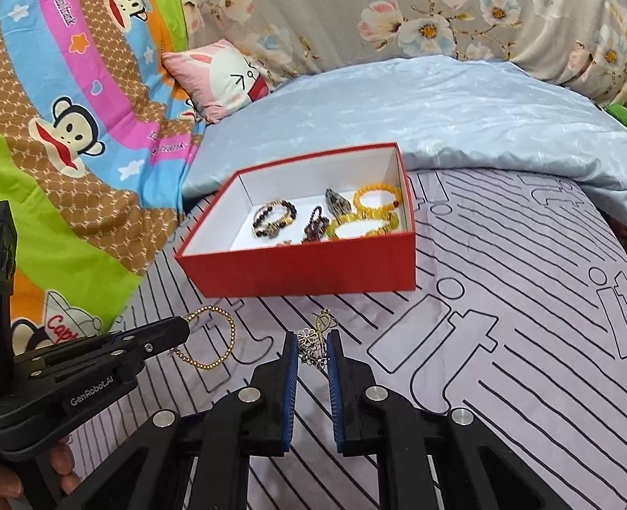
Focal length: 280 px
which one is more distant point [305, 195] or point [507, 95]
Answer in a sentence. Of point [305, 195] and point [507, 95], the camera is farther from point [507, 95].
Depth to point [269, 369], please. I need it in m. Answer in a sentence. The picture puts point [269, 369] at a depth of 0.093 m.
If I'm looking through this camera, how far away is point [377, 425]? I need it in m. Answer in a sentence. The estimated depth of point [377, 425] from the camera is 0.068 m.
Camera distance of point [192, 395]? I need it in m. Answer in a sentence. Seen from the camera, point [192, 395] lies at a depth of 0.213 m.
